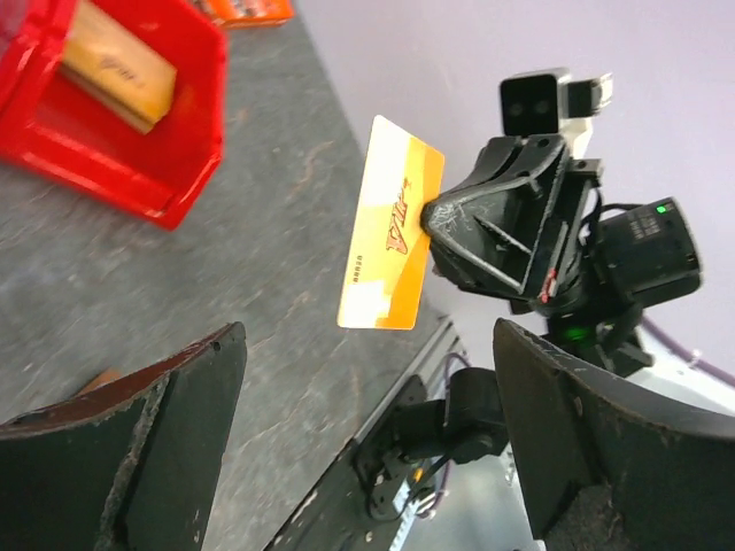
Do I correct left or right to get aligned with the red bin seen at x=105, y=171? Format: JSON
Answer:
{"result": "left"}
